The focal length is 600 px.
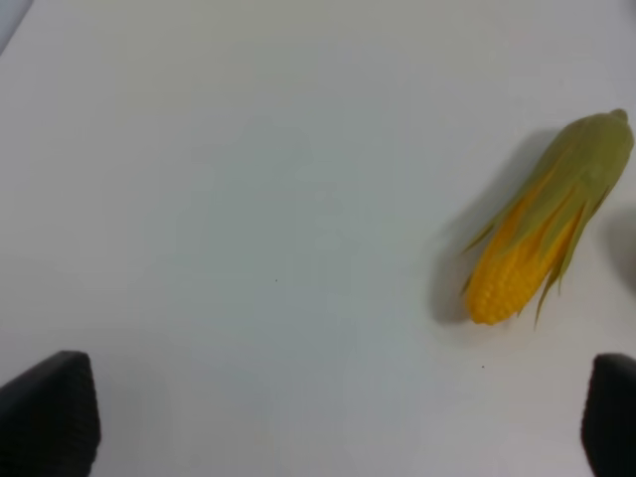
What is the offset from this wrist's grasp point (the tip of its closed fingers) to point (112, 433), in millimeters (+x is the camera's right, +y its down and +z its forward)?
(-123, 78, 221)

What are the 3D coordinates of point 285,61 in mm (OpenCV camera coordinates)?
(-30, -145, 483)

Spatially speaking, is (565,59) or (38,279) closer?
(38,279)

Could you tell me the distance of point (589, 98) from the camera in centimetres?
48.7

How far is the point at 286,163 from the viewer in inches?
17.45

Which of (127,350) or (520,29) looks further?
(520,29)

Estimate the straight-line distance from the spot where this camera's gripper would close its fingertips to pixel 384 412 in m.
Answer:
0.25

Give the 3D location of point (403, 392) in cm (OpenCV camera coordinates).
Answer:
(4.9, 9.2, 37.1)

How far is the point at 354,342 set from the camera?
385 millimetres

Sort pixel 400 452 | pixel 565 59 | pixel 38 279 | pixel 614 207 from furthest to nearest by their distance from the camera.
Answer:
pixel 565 59, pixel 614 207, pixel 38 279, pixel 400 452

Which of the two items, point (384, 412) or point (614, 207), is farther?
point (614, 207)

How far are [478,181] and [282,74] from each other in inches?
6.82

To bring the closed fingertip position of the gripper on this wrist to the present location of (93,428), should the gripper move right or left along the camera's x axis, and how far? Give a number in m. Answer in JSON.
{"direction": "left", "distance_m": 0.050}

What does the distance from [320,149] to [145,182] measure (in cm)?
12.8

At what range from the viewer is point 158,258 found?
1.319 feet

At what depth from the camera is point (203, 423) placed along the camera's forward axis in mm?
351

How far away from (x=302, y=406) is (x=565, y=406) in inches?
6.41

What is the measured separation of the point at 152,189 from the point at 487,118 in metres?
0.26

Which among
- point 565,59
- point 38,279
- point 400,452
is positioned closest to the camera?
point 400,452

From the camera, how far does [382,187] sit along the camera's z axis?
441 millimetres

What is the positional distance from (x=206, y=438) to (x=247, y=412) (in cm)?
2.7

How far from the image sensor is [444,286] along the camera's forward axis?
410 millimetres

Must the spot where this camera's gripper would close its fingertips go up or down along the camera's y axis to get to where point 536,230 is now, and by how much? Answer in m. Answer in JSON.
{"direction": "up", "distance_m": 0.038}

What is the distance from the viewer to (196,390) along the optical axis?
1.184ft

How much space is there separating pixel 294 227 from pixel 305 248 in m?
0.02

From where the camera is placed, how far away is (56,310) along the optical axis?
1.243 feet

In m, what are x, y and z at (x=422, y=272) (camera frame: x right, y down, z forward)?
(0.068, 0.021, 0.414)
